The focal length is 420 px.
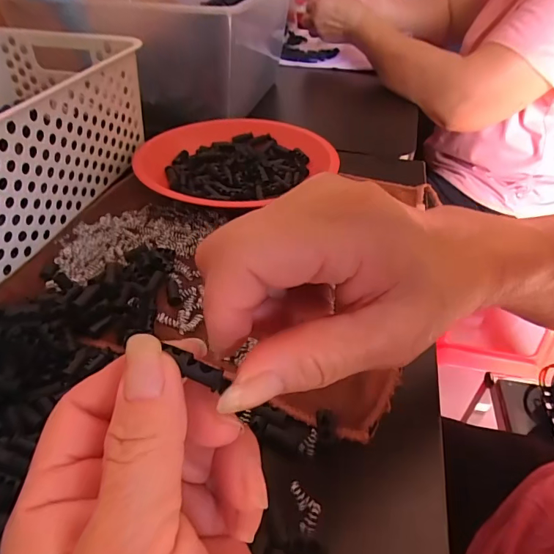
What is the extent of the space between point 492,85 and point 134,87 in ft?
1.522

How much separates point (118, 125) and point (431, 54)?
47.8 cm

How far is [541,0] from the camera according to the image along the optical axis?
0.550 meters

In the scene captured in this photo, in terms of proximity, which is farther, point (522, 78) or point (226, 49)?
point (522, 78)

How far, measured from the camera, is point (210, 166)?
40.3 cm

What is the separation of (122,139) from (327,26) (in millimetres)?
541

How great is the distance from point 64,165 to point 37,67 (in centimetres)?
21.5

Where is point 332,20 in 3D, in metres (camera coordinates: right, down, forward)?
(0.100, -0.463, 0.757)

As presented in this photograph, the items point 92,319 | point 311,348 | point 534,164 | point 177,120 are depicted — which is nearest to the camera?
point 311,348

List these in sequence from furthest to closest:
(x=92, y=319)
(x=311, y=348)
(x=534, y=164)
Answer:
(x=534, y=164) → (x=92, y=319) → (x=311, y=348)

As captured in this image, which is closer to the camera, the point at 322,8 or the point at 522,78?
the point at 522,78

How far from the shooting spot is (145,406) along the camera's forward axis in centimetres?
12.4

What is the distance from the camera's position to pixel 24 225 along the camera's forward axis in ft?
1.049

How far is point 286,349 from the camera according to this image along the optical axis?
5.37 inches

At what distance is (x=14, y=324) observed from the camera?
0.265 m

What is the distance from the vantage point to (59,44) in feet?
1.499

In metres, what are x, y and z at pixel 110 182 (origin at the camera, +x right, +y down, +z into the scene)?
(-0.168, -0.096, 0.422)

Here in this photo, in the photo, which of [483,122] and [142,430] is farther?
[483,122]

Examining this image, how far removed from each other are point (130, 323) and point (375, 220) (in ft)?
0.652

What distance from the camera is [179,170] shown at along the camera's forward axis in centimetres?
42.2

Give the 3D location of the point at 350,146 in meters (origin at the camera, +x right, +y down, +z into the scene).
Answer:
(0.125, -0.222, 0.711)

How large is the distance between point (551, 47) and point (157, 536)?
2.279 ft

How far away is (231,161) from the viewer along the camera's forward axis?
0.416m
